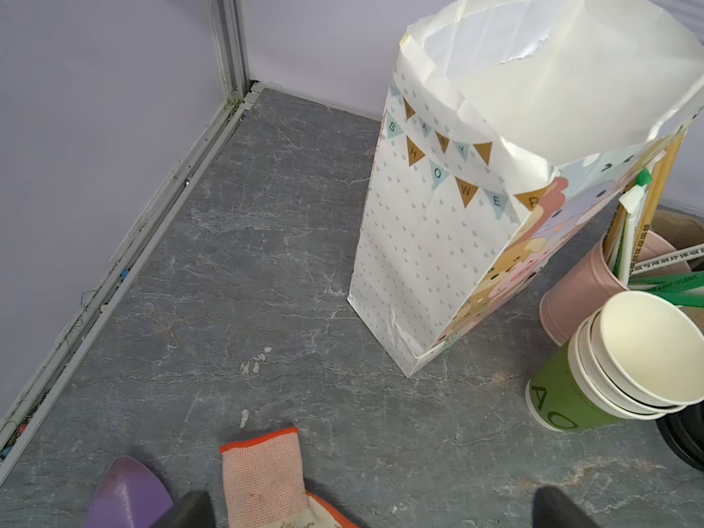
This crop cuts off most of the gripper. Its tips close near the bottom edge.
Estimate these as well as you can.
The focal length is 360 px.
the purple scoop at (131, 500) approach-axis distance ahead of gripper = 13 centimeters
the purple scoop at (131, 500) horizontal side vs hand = Left
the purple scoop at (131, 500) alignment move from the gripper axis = Left: 19 centimeters; down: 18 centimeters
